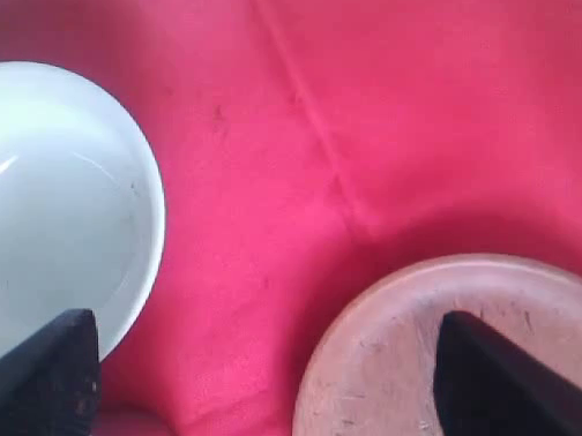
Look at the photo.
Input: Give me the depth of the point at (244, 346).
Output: 241 mm
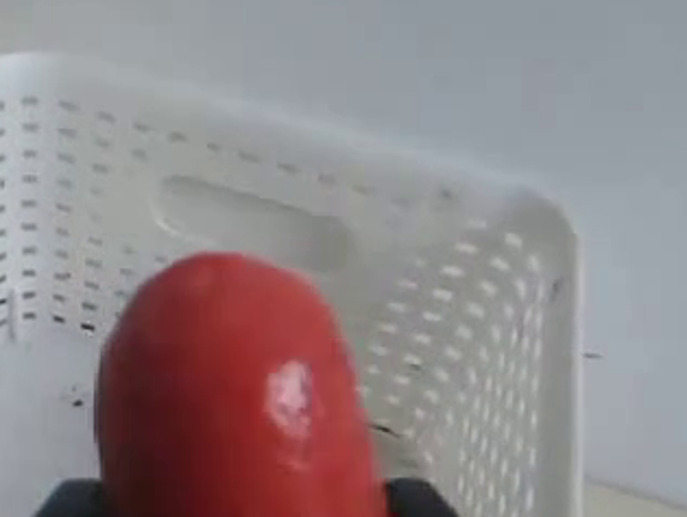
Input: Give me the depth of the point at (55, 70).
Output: 252 mm
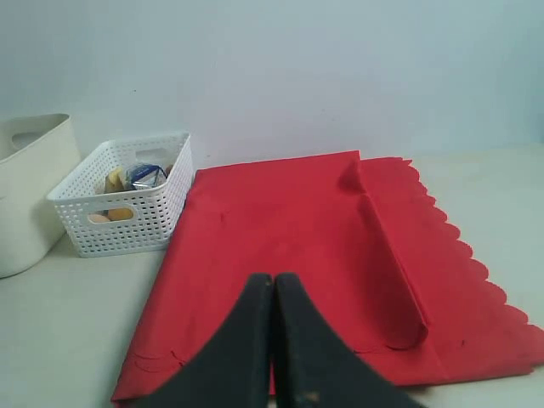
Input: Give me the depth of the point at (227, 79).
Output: 640 mm
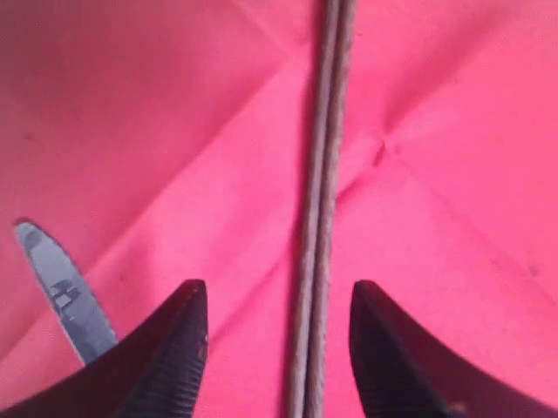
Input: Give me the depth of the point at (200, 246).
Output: 172 mm
